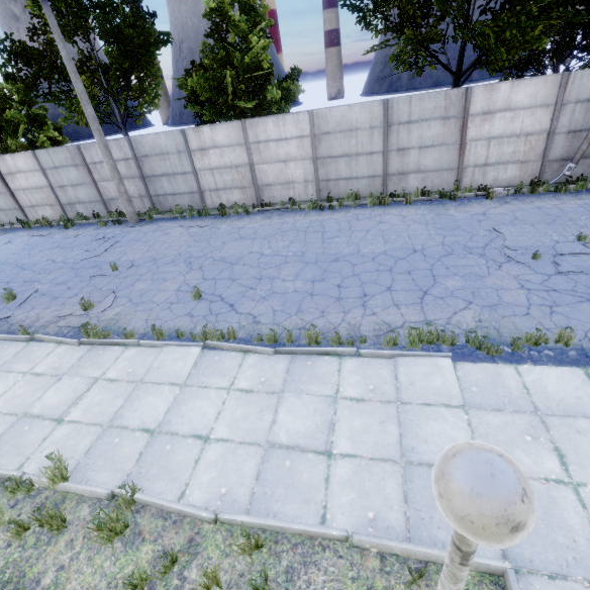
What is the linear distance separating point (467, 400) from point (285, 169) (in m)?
12.0

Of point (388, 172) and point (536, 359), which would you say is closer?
point (536, 359)

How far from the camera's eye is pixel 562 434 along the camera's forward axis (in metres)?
4.64

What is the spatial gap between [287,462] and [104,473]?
2.86 metres

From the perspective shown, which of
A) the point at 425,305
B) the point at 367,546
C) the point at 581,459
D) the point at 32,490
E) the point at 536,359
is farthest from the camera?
the point at 425,305

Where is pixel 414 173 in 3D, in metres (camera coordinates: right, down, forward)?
(4.98, -5.09, 13.38)

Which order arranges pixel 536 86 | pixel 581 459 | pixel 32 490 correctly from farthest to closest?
pixel 536 86
pixel 32 490
pixel 581 459

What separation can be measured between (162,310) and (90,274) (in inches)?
185

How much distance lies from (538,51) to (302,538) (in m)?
20.8

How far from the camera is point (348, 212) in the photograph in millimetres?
13067

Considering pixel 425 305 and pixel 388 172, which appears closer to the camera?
pixel 425 305

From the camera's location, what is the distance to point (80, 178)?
16.5m

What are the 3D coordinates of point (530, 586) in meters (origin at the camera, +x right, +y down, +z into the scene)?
(2.40, 2.96, 3.43)

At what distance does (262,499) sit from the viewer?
14.6ft

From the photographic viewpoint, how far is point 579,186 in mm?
11687

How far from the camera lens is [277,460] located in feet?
16.0

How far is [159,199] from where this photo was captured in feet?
53.6

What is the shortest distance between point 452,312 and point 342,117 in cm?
944

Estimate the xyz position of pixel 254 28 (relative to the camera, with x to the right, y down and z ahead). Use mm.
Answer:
(-1664, -10801, 12730)

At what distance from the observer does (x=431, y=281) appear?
8198mm

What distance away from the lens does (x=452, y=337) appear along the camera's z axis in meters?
6.21

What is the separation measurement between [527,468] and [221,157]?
48.3 feet

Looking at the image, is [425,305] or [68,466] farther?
[425,305]
